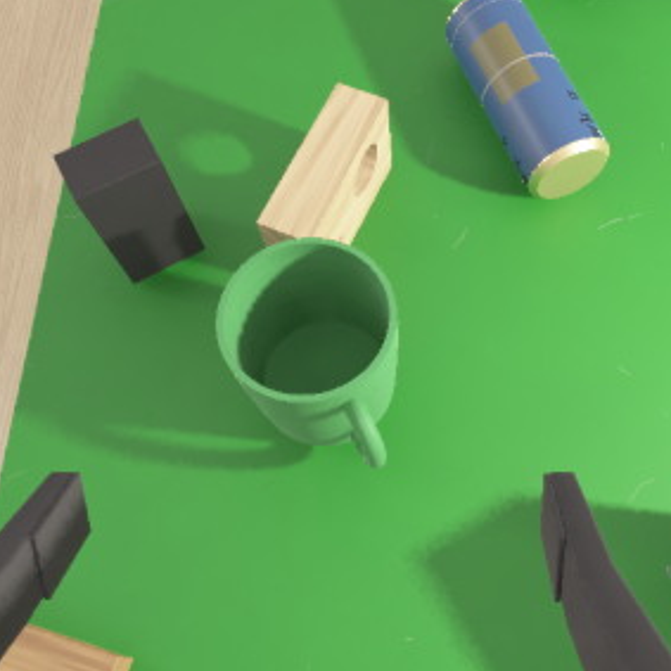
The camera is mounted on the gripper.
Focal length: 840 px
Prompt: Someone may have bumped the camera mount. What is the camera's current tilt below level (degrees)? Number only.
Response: 66

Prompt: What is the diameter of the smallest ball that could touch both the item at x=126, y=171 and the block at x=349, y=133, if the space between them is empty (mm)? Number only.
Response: 49

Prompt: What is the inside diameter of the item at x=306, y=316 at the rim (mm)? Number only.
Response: 79

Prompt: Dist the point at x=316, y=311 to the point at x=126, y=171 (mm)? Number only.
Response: 126

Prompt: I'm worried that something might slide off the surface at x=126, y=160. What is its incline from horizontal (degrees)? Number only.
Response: 2

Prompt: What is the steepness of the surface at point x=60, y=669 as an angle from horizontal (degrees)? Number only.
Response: 0

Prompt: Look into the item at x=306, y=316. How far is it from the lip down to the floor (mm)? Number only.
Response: 85

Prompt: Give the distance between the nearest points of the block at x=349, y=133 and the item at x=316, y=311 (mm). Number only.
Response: 12

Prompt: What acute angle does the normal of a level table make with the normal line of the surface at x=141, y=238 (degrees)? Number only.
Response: 90

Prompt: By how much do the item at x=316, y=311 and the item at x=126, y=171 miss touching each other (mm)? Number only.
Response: 73

